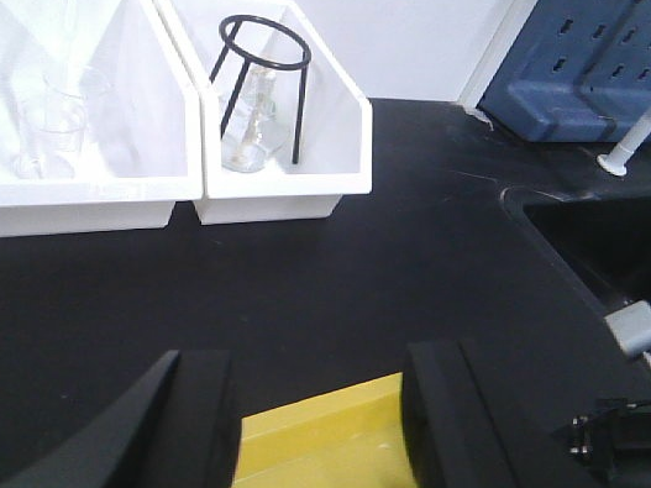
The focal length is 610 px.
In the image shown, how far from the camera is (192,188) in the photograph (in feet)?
1.514

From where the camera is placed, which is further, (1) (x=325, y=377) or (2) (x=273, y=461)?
(1) (x=325, y=377)

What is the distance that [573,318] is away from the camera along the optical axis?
2.011ft

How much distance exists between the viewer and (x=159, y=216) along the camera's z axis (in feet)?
1.619

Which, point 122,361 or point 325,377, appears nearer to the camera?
point 122,361

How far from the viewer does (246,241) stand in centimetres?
53.0

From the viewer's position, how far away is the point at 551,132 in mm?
832

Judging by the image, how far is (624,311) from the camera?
33.4cm

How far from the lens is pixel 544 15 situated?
0.789m

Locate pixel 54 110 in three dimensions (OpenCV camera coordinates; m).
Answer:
(-0.244, -0.121, 0.551)

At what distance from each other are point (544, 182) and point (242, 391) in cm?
53.5

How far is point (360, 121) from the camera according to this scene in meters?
0.538

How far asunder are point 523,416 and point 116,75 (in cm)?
55.5

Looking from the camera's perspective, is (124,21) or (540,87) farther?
(540,87)

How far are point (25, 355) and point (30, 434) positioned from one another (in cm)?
5.5

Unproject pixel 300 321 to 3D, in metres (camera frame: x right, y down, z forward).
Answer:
(-0.019, 0.062, 0.487)

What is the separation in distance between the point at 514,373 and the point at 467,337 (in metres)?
0.048

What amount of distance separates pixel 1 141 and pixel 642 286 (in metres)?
1.018

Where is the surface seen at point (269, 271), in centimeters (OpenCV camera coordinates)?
(-4.7, 2.3, 51.4)

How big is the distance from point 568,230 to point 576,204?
0.160 feet

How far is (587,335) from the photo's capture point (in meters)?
0.602

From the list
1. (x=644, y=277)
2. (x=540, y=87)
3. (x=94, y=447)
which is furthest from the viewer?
(x=644, y=277)

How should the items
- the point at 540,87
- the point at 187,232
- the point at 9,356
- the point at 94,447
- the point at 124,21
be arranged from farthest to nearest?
the point at 540,87, the point at 124,21, the point at 187,232, the point at 9,356, the point at 94,447
